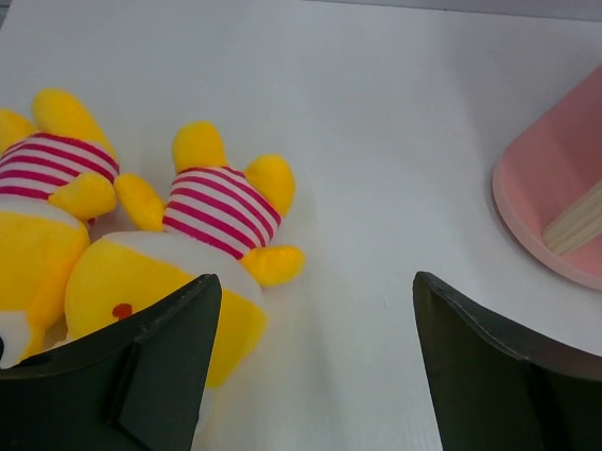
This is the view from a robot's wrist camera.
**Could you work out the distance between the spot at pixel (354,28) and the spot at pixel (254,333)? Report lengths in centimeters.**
About 43 centimeters

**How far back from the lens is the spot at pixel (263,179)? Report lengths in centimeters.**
About 29 centimeters

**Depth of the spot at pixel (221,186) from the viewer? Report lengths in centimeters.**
About 28 centimeters

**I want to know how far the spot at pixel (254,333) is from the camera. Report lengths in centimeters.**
About 26 centimeters

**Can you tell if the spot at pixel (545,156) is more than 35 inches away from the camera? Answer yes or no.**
No

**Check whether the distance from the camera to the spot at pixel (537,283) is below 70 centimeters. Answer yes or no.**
Yes

